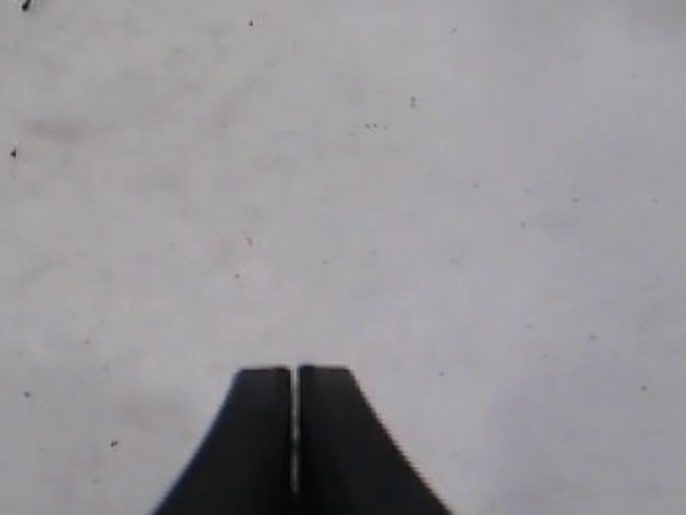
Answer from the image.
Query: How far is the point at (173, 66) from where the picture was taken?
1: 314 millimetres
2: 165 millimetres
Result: 1: 314 millimetres
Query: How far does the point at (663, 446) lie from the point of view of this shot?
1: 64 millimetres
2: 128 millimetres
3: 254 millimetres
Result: 3: 254 millimetres
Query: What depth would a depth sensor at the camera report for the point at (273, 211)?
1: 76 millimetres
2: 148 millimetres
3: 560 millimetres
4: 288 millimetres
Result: 4: 288 millimetres
